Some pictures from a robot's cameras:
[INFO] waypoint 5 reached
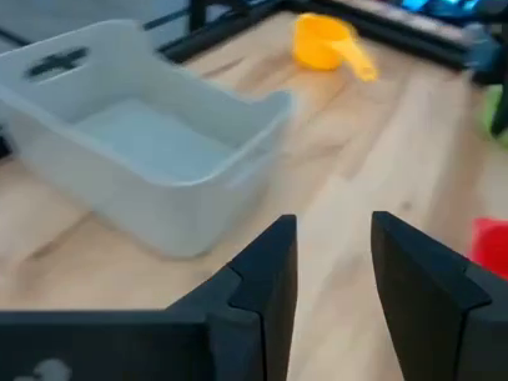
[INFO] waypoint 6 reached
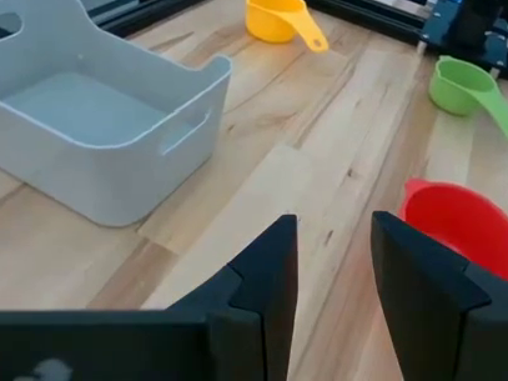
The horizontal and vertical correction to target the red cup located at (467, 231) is 118 millimeters right and 99 millimeters down.
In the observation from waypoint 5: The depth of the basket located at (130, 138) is 363 millimeters.
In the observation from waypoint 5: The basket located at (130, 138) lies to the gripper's left.
